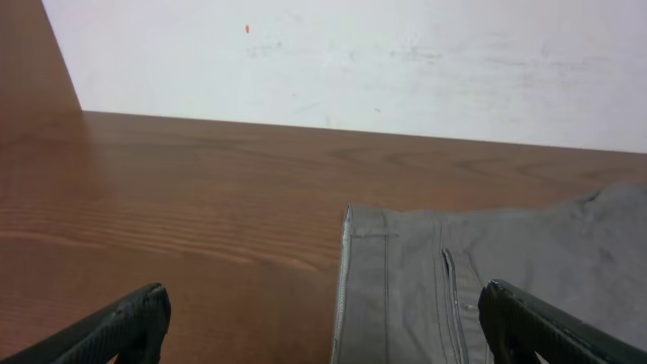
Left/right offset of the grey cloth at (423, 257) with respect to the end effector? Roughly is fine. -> I need to move sideways to line up with the grey cloth, and the move is 4 inches right.
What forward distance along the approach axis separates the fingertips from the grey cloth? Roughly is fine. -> The remaining forward travel before the fingers are even with the grey cloth is 8 inches.
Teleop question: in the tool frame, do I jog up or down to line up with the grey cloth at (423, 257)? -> In the gripper's frame, pointing straight at the grey cloth at (423, 257) requires the gripper to move down.
